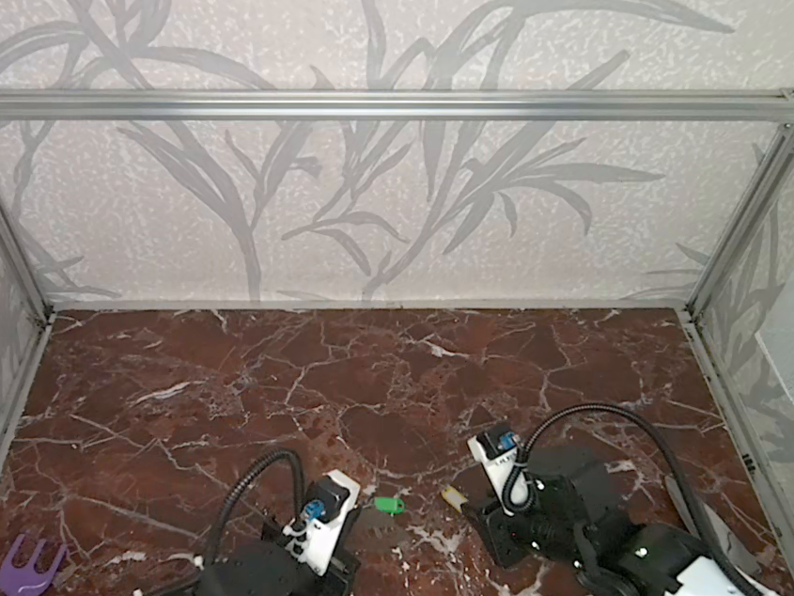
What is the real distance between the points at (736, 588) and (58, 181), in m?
1.030
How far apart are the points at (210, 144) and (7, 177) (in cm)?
32.2
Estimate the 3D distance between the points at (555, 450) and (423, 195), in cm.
57.5
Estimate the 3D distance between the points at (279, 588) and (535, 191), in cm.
81.7
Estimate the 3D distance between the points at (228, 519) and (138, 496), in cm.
52.8
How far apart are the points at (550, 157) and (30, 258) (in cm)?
87.1
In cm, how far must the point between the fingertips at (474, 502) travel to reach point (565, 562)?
17.7
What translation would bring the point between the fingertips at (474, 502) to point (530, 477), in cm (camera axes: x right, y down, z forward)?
1.8, -6.0, -18.2
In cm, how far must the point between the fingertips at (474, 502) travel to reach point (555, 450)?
19.8
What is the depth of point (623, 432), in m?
1.076
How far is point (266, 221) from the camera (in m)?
1.150
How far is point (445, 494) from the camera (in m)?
0.998
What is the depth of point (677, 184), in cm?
110.5
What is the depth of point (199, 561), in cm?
54.9
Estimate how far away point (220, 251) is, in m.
1.191
